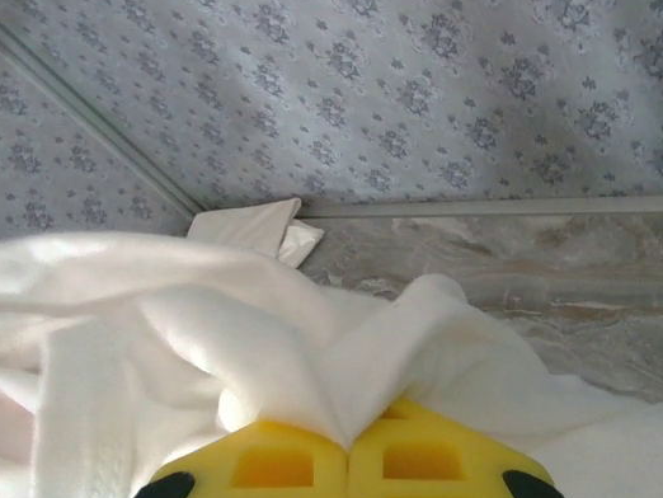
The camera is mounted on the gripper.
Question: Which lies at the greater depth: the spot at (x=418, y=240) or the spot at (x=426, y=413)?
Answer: The spot at (x=418, y=240)

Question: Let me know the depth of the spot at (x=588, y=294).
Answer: 48.1 cm

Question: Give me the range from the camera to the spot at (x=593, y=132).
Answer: 48.0 cm

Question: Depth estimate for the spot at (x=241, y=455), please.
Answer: 7.1 cm

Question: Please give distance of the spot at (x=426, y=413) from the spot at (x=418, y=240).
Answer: 56.5 cm

